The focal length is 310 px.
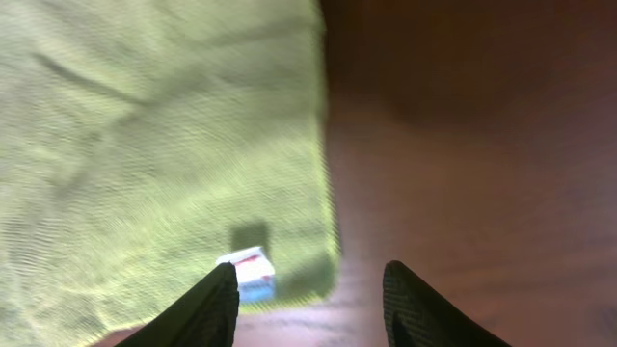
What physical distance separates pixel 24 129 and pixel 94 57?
0.06 meters

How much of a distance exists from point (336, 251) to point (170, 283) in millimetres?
97

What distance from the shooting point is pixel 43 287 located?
7.36 inches

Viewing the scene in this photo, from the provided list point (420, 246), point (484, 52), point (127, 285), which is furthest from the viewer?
point (127, 285)

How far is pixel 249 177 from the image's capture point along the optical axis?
15.7 cm

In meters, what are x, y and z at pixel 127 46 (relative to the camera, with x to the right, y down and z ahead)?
(-0.084, -0.060, 0.147)

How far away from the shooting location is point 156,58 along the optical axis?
14.7 centimetres

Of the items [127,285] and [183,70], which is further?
[127,285]

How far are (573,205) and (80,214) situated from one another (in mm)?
250

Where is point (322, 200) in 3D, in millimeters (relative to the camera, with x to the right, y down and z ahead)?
(8, 14, 155)

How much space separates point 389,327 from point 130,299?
163mm

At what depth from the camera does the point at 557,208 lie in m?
0.14

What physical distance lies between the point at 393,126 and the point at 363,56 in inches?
1.34

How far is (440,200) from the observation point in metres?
0.15

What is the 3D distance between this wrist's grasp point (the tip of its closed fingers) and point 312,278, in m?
0.07

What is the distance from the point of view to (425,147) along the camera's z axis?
144mm

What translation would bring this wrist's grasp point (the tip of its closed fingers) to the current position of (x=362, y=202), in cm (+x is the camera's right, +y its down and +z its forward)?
(2.8, -2.0, 5.9)

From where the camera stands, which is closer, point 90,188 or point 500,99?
point 500,99

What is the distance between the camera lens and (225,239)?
0.545ft

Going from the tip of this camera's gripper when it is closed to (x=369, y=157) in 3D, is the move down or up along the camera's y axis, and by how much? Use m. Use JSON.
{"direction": "up", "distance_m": 0.042}

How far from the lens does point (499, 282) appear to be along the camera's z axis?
155mm

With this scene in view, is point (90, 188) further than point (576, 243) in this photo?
Yes

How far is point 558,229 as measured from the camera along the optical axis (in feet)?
0.48

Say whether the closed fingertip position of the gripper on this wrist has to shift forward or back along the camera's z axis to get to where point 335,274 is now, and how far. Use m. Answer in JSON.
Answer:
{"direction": "forward", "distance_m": 0.069}

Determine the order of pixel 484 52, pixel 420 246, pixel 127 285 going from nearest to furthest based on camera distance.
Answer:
pixel 484 52 < pixel 420 246 < pixel 127 285

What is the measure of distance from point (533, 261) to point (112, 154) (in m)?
0.22

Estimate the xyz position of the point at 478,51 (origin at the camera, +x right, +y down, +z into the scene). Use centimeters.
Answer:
(7.4, -5.1, 13.2)
